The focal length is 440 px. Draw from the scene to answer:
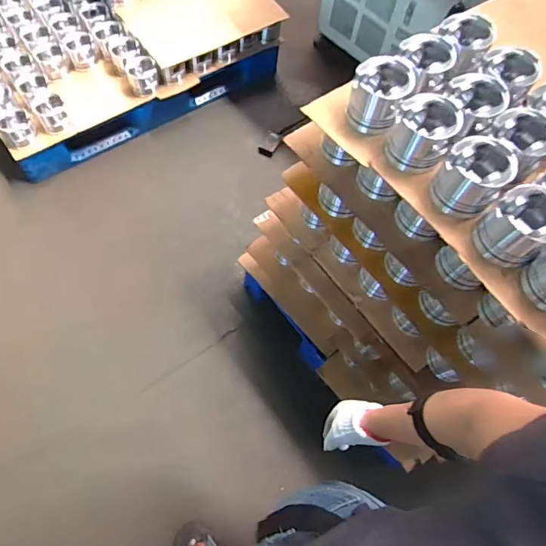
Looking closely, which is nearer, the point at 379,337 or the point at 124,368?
the point at 379,337

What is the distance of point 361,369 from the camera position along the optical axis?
1306 millimetres

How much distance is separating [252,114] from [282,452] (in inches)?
59.87

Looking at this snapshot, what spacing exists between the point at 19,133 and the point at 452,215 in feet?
4.966

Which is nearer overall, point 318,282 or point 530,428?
point 530,428

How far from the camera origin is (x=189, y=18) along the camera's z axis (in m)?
1.986

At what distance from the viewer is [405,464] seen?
3.999ft

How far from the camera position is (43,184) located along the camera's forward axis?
1814 millimetres

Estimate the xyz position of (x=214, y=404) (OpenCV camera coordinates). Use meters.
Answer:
(-0.198, 0.442, 1.436)

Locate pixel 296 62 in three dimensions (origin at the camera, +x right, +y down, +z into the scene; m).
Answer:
(0.116, -1.103, 2.420)

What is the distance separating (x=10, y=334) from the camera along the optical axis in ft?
5.051

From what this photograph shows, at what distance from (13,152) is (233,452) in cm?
136.2

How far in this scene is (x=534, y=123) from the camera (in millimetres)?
884

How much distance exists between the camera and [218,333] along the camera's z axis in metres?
1.508

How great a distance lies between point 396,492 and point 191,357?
2.526 feet

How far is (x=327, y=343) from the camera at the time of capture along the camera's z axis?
1.359 m

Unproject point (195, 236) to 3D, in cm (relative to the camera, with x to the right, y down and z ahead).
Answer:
(-31.5, -14.4, 176.8)

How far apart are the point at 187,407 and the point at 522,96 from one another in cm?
123.7

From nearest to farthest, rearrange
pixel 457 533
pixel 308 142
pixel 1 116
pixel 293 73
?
pixel 457 533 < pixel 308 142 < pixel 1 116 < pixel 293 73

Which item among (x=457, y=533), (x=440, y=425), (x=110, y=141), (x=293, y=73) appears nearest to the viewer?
(x=457, y=533)

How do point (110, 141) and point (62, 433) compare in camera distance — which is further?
point (110, 141)

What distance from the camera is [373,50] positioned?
6.715 ft

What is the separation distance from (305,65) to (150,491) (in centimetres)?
212.1
